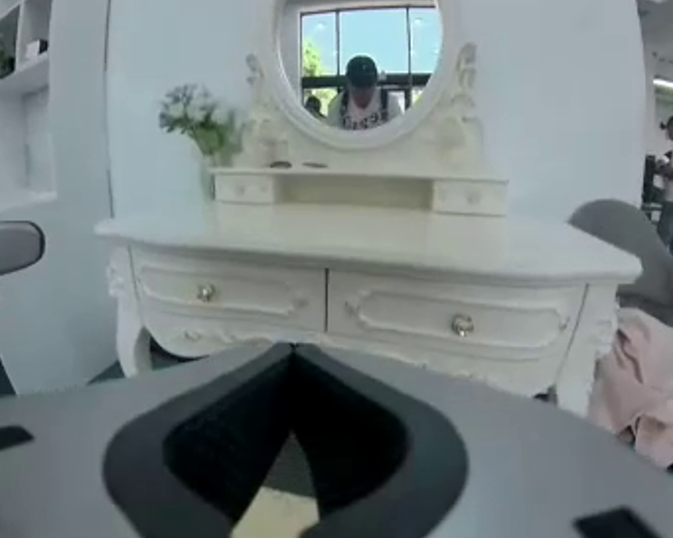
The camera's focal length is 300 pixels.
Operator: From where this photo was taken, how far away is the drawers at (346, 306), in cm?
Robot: approximately 48.0 cm
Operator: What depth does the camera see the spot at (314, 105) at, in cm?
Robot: approximately 71.1 cm
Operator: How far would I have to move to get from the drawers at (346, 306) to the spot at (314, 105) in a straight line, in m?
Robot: approximately 0.548 m
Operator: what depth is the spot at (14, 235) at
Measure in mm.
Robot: approximately 104 mm
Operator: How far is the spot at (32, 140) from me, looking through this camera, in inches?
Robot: approximately 36.0 in
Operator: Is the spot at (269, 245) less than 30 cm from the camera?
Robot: no
